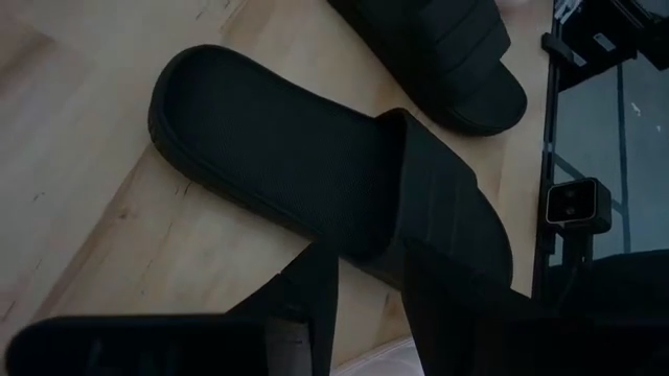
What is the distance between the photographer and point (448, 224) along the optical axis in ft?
0.690

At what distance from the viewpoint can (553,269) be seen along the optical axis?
1.066ft

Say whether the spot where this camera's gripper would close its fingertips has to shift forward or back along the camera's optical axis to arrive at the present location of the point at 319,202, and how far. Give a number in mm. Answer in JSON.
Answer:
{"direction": "forward", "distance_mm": 99}

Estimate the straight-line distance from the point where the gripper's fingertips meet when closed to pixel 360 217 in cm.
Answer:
10.4

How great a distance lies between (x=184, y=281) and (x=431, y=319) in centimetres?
16.1

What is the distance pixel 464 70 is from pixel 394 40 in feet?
0.206

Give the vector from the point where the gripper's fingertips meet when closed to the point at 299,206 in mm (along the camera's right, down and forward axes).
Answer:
(-32, -10, 93)

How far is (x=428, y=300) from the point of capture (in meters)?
0.078

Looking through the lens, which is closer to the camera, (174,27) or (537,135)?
(174,27)

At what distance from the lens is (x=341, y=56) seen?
0.944 ft

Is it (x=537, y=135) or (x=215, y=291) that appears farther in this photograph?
(x=537, y=135)

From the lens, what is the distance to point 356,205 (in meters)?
0.216

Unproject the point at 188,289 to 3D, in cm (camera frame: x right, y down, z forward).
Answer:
(-8.5, 5.6, 19.3)

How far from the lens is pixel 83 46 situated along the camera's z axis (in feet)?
0.661

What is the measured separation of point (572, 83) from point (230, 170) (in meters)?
0.484

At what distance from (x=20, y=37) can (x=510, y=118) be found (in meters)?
0.371

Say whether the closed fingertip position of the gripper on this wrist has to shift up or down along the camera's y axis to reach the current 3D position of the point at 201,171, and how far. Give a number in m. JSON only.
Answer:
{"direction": "up", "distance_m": 0.030}

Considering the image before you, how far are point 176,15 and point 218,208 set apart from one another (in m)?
0.140

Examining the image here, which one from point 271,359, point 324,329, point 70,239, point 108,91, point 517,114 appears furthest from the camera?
point 517,114

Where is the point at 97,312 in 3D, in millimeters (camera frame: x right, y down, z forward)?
(-123, 62, 172)

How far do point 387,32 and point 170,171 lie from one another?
0.201 m

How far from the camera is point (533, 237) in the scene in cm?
33.7

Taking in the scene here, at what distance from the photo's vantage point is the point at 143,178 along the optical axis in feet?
0.648

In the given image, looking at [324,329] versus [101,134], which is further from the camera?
[101,134]

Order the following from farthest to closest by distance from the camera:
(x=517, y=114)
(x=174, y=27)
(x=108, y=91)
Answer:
(x=517, y=114)
(x=174, y=27)
(x=108, y=91)

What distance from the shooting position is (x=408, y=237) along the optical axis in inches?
7.26

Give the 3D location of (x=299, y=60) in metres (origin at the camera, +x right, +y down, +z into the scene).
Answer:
(-0.030, -0.104, 0.268)
